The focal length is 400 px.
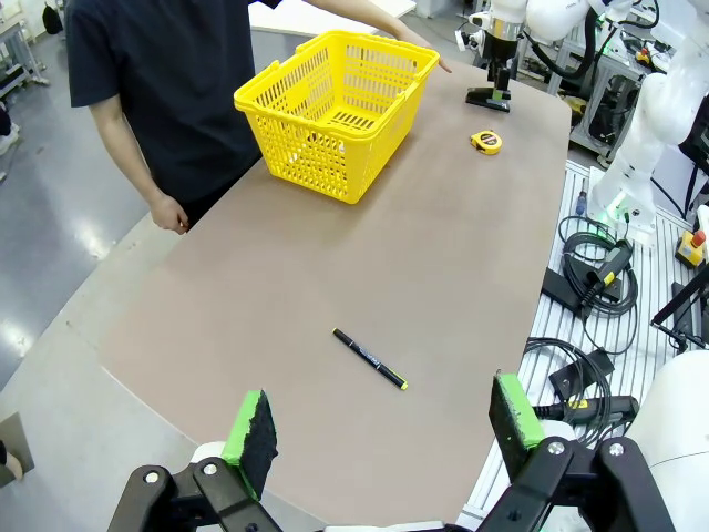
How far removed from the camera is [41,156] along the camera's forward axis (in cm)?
227.0

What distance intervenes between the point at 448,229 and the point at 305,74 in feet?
1.38

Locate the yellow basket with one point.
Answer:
(334, 122)

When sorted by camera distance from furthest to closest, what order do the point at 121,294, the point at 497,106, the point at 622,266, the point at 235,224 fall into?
1. the point at 121,294
2. the point at 497,106
3. the point at 622,266
4. the point at 235,224

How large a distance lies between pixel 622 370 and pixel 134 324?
932 mm

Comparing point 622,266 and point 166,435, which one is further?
point 166,435

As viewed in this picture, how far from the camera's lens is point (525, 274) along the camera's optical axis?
0.65 metres

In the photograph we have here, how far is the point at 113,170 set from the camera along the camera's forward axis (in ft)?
7.08

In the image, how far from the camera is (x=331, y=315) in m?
0.60

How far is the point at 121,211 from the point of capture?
1957mm

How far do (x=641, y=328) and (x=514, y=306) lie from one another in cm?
43.2

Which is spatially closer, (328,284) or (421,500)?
(421,500)

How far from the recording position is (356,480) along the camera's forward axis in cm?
46.3

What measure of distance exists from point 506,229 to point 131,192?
2.10m

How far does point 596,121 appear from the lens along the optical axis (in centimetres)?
212.9

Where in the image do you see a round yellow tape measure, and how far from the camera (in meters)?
(484, 140), 0.822 meters

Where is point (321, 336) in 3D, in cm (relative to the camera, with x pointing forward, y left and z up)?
(57.9, 4.5, -9.7)

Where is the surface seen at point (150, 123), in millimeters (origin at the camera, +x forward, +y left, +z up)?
(749, 436, 314)

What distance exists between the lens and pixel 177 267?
0.64 meters
